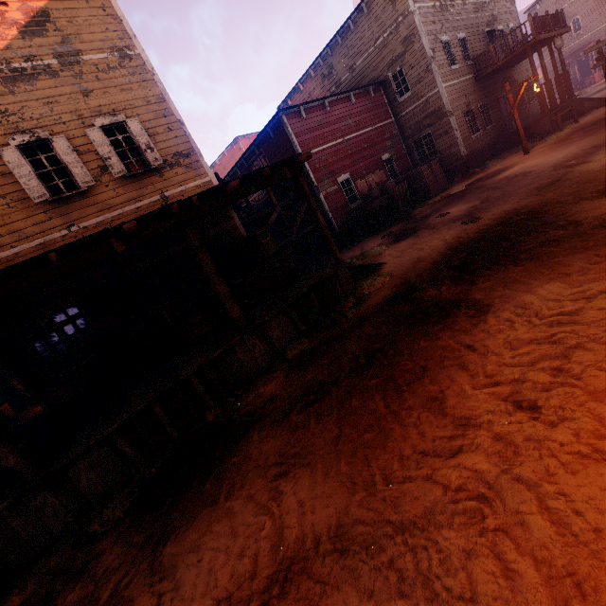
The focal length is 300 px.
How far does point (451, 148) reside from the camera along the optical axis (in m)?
17.6

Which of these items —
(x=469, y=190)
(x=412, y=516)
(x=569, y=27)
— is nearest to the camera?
(x=412, y=516)

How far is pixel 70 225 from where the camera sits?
26.2ft

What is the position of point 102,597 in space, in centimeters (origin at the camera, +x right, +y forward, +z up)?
(-209, 317, -307)

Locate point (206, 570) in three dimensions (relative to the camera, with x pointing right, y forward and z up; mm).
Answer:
(-914, 2881, -2543)

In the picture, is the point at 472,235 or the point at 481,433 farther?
the point at 472,235

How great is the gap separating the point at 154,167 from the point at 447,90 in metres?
16.4

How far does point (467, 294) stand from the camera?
523 centimetres

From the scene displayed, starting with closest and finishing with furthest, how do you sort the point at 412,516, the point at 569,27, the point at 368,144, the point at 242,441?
1. the point at 412,516
2. the point at 242,441
3. the point at 368,144
4. the point at 569,27

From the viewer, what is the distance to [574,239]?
16.9 feet

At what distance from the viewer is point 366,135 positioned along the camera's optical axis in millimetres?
17172

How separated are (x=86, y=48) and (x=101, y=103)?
1.50 m

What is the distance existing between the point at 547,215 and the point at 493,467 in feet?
21.6

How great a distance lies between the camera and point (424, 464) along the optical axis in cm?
276

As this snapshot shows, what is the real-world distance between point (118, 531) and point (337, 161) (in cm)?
1636

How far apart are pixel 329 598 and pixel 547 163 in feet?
46.9

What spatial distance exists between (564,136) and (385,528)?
19015 mm

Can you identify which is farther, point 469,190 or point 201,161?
point 469,190

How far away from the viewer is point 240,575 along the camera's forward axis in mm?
2660

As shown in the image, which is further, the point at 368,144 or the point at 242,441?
the point at 368,144

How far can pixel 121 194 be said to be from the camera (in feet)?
28.5

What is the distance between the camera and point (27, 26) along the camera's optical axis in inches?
306

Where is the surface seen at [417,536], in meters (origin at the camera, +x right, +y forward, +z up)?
(0.86, 2.28, -1.75)
